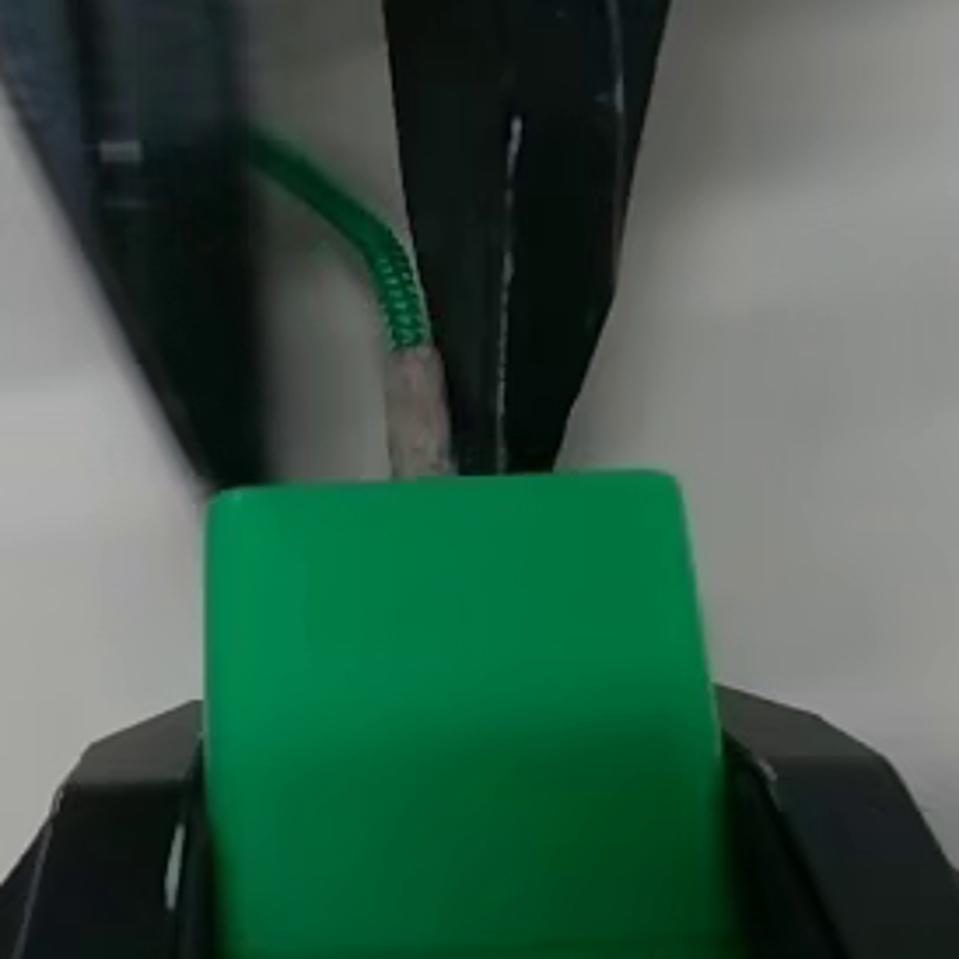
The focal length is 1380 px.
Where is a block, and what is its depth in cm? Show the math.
Location: (463, 764)
Opposite edges: (208, 741), (715, 717)
Span in pixels = sqrt((715 - 208)^2 + (741 - 717)^2) = 508 px
Real span ≈ 2.8 cm
Depth = focal length * real span / span in pixels = 1380 * 2.8 / 508 = 7.6 cm
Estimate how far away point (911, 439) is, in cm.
10.7
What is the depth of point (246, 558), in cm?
8.0
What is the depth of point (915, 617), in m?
0.102
